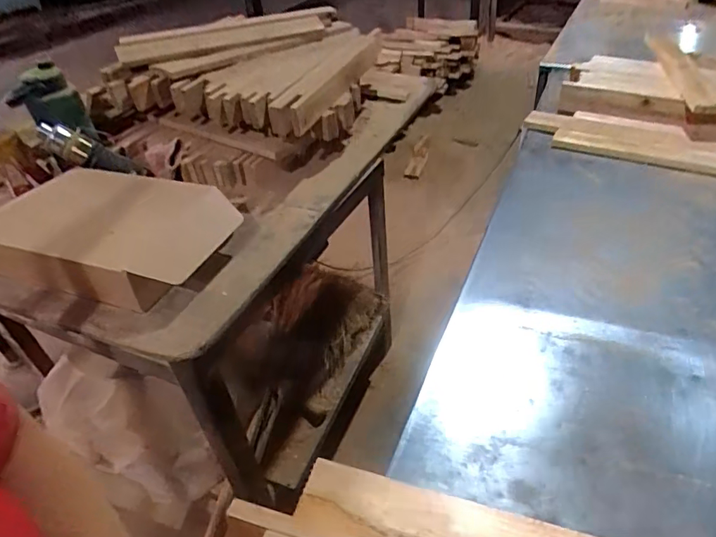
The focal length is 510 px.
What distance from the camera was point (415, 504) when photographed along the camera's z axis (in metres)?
0.578

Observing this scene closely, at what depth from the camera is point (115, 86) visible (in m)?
1.351

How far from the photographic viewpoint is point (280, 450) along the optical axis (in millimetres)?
1347

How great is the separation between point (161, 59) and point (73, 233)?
23.07 inches

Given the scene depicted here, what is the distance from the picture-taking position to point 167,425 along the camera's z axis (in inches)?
45.65

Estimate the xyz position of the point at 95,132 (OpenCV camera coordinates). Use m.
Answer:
(-0.618, -0.319, 1.265)

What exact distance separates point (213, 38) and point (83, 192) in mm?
507

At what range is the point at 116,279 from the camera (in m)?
0.864

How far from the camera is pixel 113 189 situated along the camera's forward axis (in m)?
1.060

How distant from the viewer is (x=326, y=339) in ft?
4.854

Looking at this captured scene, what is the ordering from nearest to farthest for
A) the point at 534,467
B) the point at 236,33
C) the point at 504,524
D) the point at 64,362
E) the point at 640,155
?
the point at 504,524 → the point at 534,467 → the point at 64,362 → the point at 640,155 → the point at 236,33

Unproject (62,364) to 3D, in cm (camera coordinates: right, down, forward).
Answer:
(-62.0, 20.5, 110.7)

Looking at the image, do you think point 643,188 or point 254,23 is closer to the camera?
point 643,188

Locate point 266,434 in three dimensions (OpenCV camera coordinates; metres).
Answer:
(-0.245, 0.448, 1.363)

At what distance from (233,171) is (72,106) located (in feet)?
1.246

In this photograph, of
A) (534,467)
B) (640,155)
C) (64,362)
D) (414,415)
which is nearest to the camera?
(534,467)

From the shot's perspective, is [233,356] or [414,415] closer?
[414,415]

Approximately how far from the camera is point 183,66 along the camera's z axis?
1.302 metres

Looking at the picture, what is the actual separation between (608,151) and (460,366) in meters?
0.821

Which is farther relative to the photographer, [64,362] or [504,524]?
[64,362]

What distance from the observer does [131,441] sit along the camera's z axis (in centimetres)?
116.7

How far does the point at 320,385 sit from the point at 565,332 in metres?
0.792

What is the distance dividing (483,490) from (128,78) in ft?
4.182
